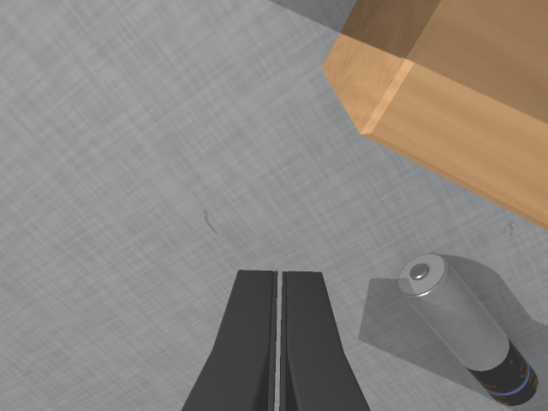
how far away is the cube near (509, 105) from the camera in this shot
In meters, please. 0.038 m, roughly.
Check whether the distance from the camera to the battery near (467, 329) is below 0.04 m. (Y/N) N
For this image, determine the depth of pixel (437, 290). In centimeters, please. Roughly 9.6 cm.
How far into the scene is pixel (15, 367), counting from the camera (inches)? Estimated at 5.2 in.
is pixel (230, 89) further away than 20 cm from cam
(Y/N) N
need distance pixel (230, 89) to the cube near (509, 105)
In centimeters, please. approx 6.4 cm
